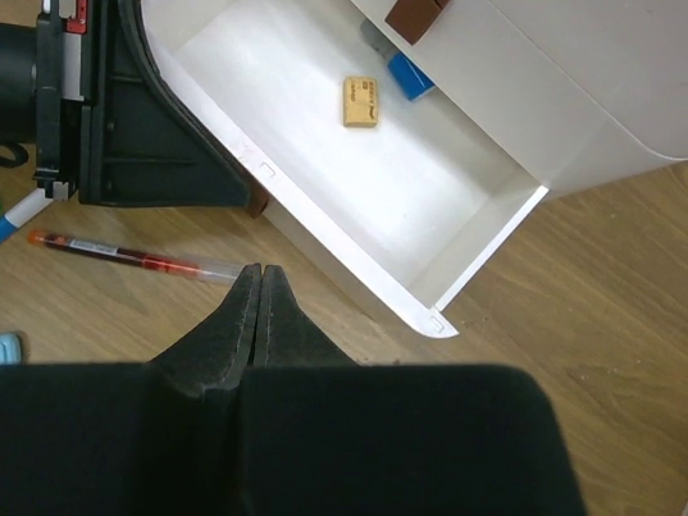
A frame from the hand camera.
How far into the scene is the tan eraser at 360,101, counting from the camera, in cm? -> 34.2 cm
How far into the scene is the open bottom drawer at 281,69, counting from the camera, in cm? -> 35.7 cm
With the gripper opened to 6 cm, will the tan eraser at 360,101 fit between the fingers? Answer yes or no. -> yes
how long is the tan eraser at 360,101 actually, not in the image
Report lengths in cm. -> 3.5 cm
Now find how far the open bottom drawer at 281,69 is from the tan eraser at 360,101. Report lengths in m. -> 0.062 m
